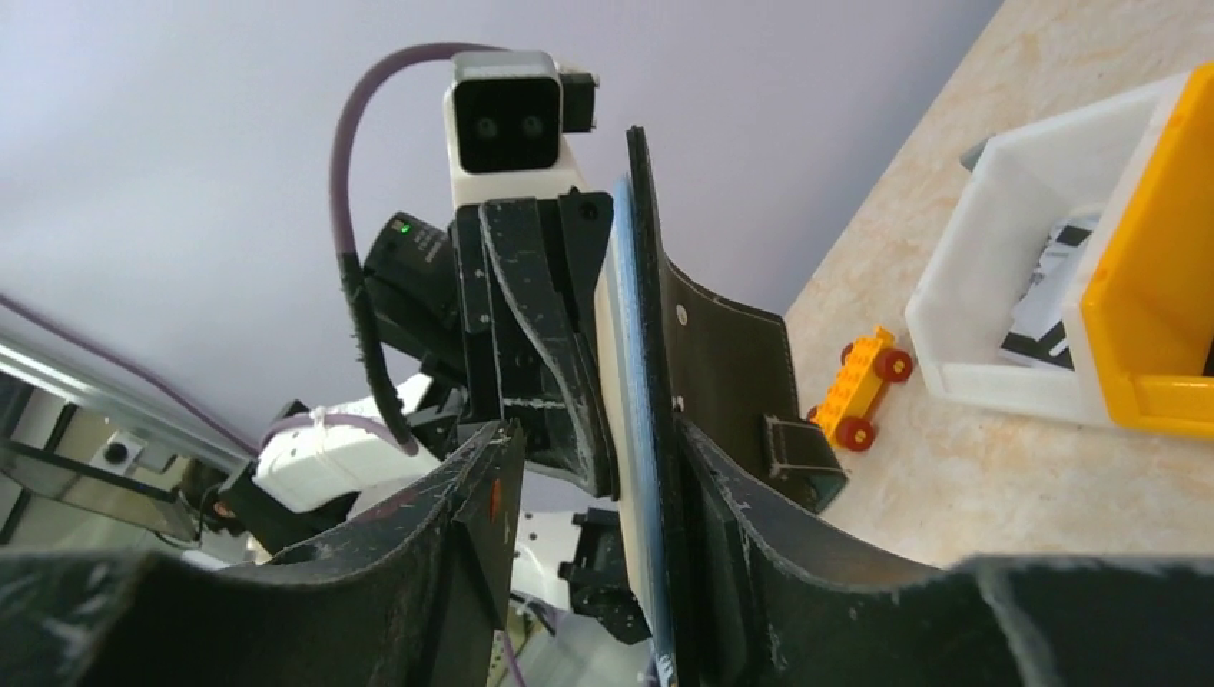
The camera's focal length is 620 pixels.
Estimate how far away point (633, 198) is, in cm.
12.5
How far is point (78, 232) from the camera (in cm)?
67.7
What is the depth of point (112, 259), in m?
0.689
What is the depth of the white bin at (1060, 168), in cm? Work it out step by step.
True span ≈ 18.6 cm
Opposite edges: (998, 409), (1064, 113)
Apparent span = √((1064 - 998)² + (409 - 113)²) = 303 px
Depth = focal length · true span / apparent span = 620 · 18.6 / 303 = 38.1 cm
